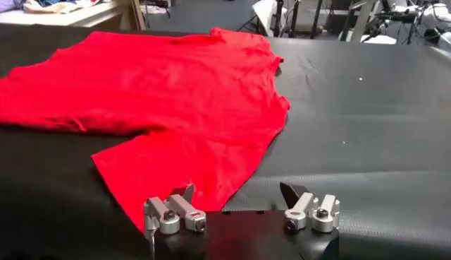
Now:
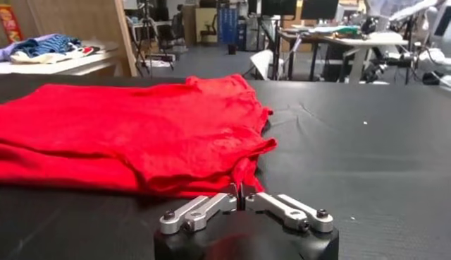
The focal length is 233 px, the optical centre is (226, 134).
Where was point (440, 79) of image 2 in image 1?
[441, 35]
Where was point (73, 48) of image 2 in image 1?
out of view
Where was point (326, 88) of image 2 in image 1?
[330, 46]
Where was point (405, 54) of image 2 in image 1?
[411, 9]
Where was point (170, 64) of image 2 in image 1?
[166, 11]
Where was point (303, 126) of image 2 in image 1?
[311, 80]
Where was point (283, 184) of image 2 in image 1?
[297, 122]
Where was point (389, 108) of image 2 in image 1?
[382, 66]
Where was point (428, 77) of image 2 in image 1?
[430, 33]
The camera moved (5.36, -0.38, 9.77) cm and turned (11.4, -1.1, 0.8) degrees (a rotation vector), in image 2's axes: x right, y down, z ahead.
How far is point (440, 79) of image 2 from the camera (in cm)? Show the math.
Match in image 1: (441, 35)
Lens distortion: small
Corrected for the turn = (441, 35) rotated by (-11.4, 1.1, -0.8) degrees = (435, 82)
Parallax in x = 435 - 440 = -5 px, too small to triangulate
Estimated depth ≈ 141.6 cm
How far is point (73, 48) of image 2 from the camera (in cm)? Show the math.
Match in image 1: out of view, so can't triangulate
Estimated depth ≈ 98.8 cm
